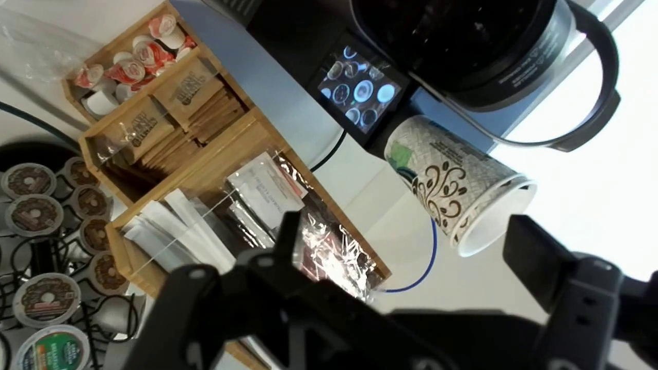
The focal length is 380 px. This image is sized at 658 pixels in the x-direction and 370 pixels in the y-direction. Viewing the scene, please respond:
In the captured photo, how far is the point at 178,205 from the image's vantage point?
0.33m

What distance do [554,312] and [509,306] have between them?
0.89 metres

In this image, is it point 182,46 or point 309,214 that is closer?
point 309,214

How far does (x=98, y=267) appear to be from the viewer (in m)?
0.41

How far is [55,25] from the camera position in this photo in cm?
43.9

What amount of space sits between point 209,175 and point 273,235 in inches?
3.20

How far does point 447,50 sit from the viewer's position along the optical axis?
32.9 centimetres

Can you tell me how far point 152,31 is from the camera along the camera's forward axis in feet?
1.55

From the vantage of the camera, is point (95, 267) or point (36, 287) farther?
point (95, 267)

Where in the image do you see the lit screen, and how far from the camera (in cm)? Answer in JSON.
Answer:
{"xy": [360, 89], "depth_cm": 38.8}

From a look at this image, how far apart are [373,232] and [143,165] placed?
27.13 inches

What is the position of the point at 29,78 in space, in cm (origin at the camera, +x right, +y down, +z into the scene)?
(-35.7, -12.7, 45.6)

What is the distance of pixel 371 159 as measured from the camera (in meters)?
0.96

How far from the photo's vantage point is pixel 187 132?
1.350ft

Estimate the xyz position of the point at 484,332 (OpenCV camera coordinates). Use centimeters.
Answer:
(3.6, 3.5, 8.9)

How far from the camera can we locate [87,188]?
482 millimetres

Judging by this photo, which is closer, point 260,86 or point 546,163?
point 260,86

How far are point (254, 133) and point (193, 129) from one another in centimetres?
10.8
